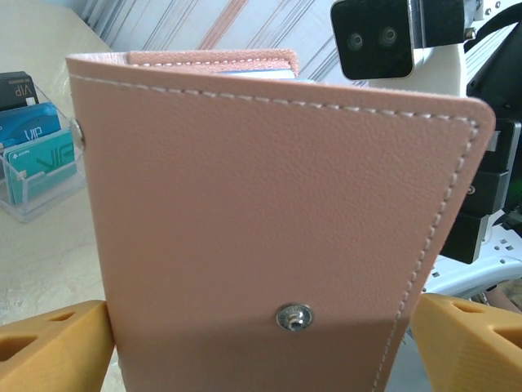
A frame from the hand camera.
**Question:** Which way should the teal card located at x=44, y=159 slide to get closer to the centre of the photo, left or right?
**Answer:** Right

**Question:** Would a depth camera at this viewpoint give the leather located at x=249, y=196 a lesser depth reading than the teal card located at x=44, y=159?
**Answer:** Yes

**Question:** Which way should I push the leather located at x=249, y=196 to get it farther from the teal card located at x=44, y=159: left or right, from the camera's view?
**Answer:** Right

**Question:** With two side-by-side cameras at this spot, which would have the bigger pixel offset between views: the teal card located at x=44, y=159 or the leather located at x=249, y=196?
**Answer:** The leather

